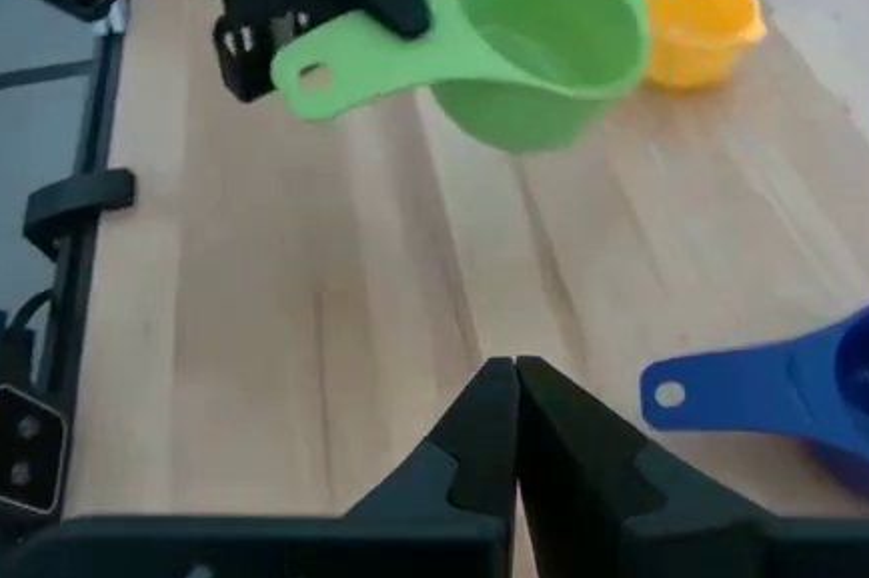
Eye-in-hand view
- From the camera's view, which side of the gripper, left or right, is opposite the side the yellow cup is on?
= left
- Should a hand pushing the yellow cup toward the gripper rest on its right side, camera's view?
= yes
